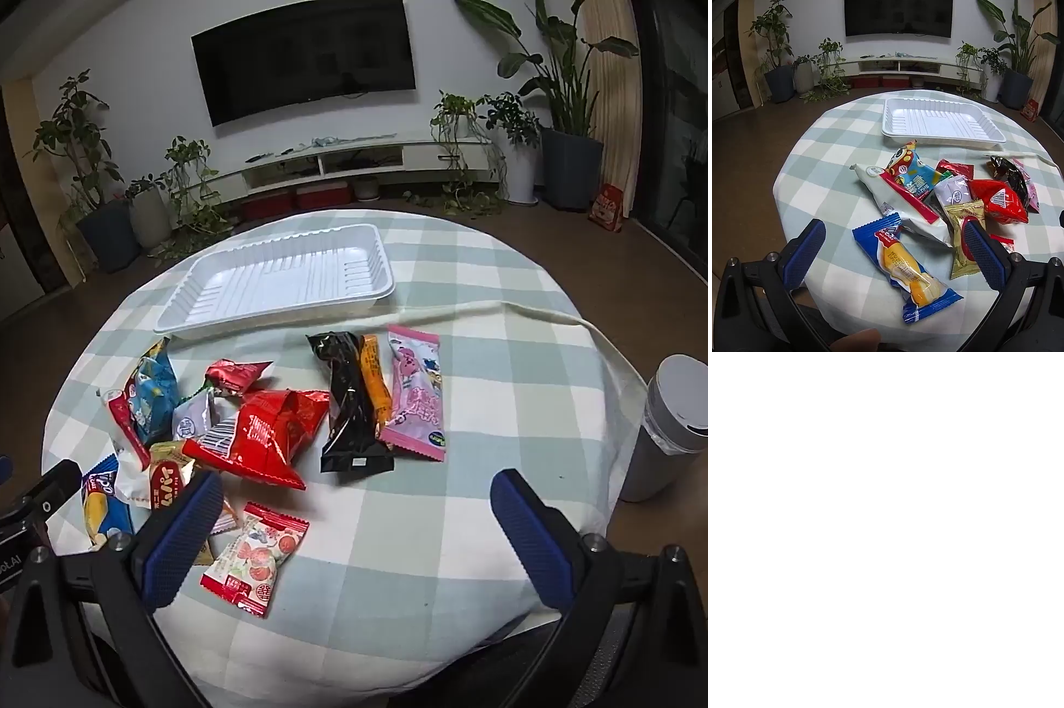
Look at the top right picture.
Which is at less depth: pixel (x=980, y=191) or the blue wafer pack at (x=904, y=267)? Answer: blue wafer pack at (x=904, y=267)
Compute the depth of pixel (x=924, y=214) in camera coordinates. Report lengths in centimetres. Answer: 20.7
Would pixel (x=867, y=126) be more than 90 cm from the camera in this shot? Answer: No
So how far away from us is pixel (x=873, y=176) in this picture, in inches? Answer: 9.3
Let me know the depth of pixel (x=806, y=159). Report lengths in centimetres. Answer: 31.7
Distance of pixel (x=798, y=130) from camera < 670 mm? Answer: No
